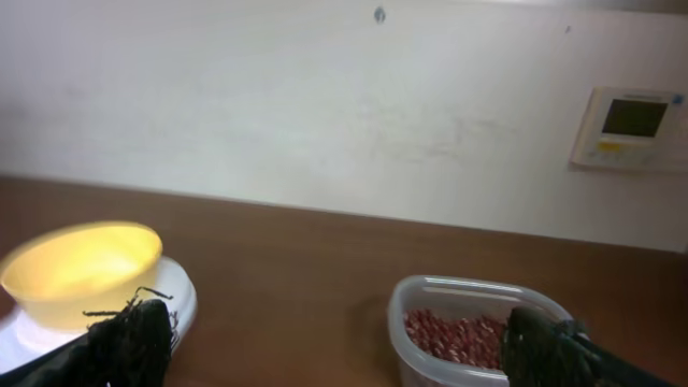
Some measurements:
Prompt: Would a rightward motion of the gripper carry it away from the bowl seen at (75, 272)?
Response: yes

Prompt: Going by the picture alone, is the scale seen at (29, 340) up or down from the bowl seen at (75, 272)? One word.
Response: down

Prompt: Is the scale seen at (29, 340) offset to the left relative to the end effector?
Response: yes

